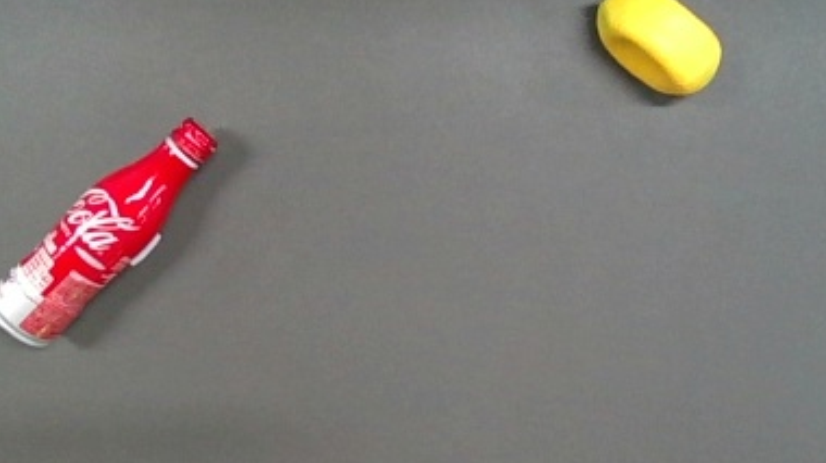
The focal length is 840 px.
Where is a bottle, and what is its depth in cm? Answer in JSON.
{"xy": [111, 229], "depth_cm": 53.7}
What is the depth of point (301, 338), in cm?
61.0
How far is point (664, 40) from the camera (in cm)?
50.6
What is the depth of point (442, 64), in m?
0.574
